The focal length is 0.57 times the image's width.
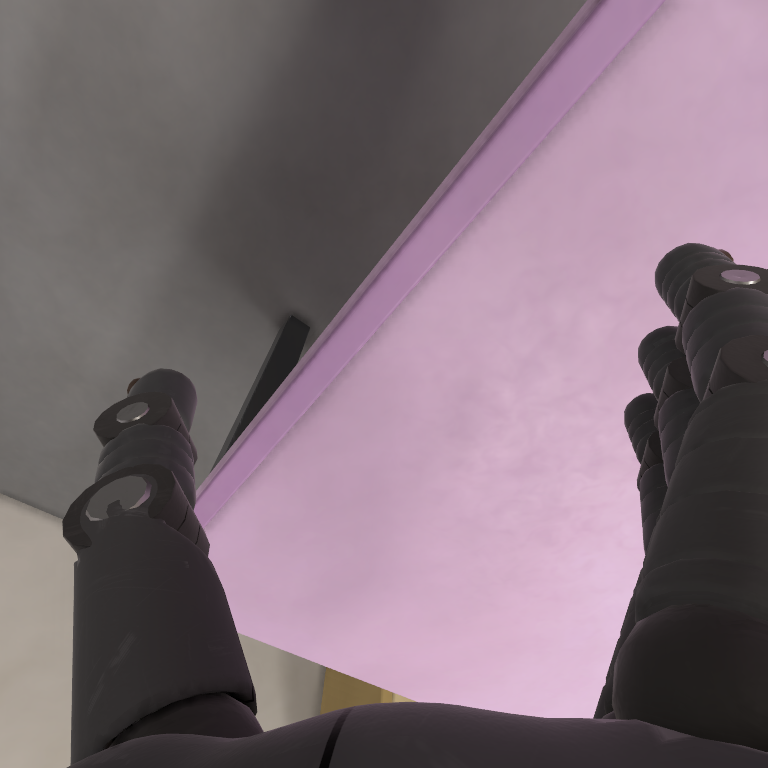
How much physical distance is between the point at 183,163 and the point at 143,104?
0.14 metres

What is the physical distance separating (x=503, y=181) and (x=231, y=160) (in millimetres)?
967

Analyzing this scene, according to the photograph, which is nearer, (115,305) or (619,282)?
(619,282)

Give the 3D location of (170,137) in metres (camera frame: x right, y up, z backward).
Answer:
(-0.502, 0.580, -1.063)

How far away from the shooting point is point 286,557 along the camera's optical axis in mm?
609

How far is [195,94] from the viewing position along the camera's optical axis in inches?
39.85

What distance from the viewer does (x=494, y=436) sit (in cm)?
47.8

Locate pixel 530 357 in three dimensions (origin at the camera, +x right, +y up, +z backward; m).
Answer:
(0.137, 0.025, -0.422)

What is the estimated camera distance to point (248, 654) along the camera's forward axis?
198.7cm

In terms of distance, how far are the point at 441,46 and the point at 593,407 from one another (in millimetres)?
890

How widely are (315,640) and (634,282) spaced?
693 millimetres

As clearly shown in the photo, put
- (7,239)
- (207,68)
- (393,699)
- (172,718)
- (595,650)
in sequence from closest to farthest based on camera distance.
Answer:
1. (172,718)
2. (595,650)
3. (207,68)
4. (7,239)
5. (393,699)

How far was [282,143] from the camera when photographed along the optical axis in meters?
1.06

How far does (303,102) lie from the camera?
3.327 ft

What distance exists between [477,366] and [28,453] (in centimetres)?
188.7

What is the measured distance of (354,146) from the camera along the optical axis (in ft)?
3.48

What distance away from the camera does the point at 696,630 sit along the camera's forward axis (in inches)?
1.51

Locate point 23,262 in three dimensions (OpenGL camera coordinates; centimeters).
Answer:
(-99.7, 33.6, -124.9)

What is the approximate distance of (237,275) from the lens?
1249 mm

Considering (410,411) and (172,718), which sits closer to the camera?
(172,718)

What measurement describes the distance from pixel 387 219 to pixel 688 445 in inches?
46.10

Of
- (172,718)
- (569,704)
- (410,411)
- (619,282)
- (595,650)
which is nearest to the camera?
(172,718)

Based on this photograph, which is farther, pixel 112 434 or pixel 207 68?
pixel 207 68
